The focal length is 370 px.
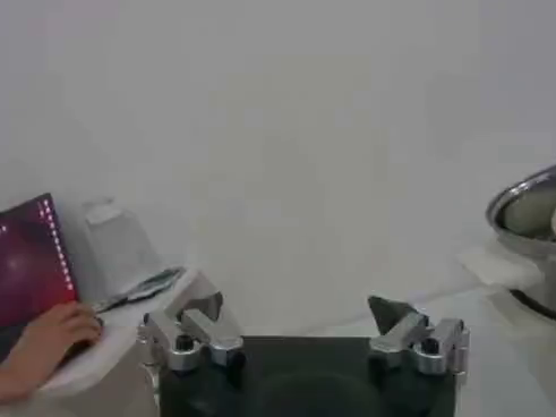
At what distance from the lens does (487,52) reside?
23.47 inches

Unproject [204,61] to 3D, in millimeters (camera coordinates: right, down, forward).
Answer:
(-134, -267, 680)

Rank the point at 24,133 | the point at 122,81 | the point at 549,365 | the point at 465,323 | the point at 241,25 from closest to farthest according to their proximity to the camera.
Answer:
the point at 549,365, the point at 465,323, the point at 241,25, the point at 122,81, the point at 24,133

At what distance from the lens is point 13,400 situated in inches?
18.04

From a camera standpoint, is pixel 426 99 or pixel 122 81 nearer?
pixel 426 99

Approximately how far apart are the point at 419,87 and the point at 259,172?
31.6 cm

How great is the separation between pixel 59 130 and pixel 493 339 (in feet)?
2.838

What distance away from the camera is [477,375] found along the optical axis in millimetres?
485

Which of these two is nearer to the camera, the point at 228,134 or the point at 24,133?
the point at 228,134

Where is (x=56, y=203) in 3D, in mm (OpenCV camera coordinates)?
(-478, -11, 801)

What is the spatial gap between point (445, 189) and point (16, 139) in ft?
2.838

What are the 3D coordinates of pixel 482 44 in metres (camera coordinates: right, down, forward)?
(0.329, -0.262, 0.594)

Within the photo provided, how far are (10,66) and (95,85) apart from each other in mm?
190

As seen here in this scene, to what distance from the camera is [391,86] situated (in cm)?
63.5

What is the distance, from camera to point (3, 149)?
2.601ft

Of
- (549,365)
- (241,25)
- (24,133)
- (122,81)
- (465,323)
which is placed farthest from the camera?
(24,133)

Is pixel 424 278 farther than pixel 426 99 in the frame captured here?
Yes

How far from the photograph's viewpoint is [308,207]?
70.8 centimetres

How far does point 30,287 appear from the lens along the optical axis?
788mm

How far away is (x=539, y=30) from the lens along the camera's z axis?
573 mm

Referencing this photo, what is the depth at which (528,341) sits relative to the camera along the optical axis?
13.28 inches

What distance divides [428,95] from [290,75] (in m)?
0.239

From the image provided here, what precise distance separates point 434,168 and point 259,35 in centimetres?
38.4
